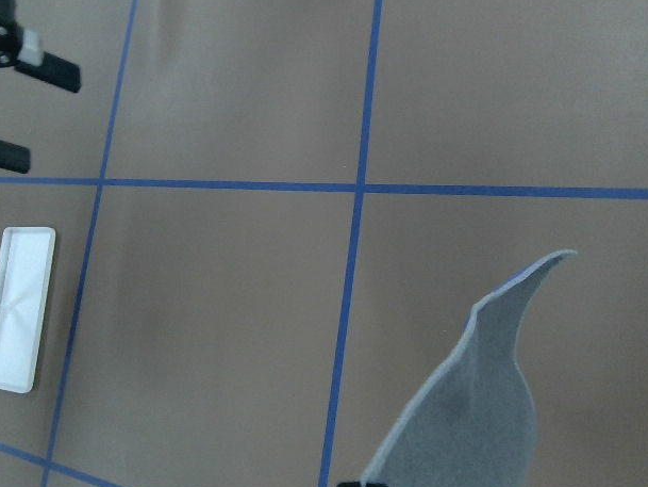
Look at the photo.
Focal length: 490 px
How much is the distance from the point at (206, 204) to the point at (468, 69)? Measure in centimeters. ~35.4 centimeters
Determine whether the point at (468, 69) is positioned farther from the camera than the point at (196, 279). No
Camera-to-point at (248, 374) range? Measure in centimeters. ~57.6 centimeters
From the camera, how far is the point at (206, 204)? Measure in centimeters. ~63.9 centimeters
